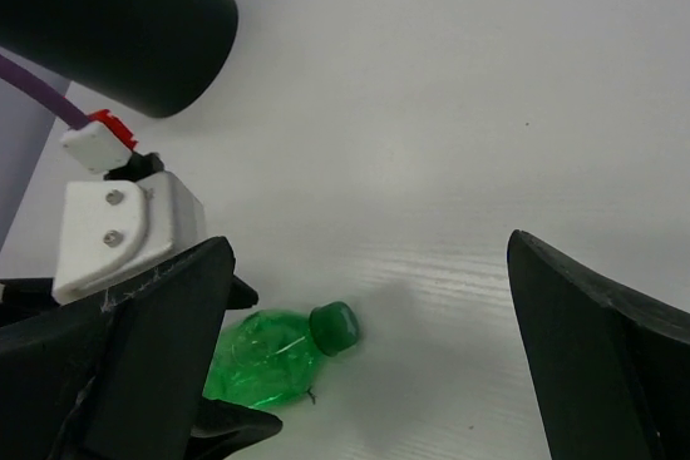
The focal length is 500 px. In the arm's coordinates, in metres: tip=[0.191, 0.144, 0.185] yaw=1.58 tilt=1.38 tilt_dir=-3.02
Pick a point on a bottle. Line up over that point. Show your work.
Bottle: pixel (271, 355)
Going straight down, the gripper lands at: (534, 332)
Offset right in the picture ~ -0.165 m
Offset up in the picture ~ -0.001 m
Picture right, in the arm's axes = (cos(yaw), sin(yaw)) = (cos(1.58), sin(1.58)) = (-0.009, 1.000)
Picture up, in the arm's axes = (-sin(yaw), cos(yaw)) = (-1.000, -0.009)
Move = offset right * picture right + offset up * picture up = -0.165 * (-0.009, 1.000) + (-0.001) * (-1.000, -0.009) = (0.002, -0.165) m
New position = tip + move = (0.191, 0.144) + (0.002, -0.165) = (0.193, -0.021) m
Distance to move = sqrt(0.002**2 + (-0.165)**2) = 0.165 m
Lined up already (within 0.02 m)? 0.165 >= 0.02, so no
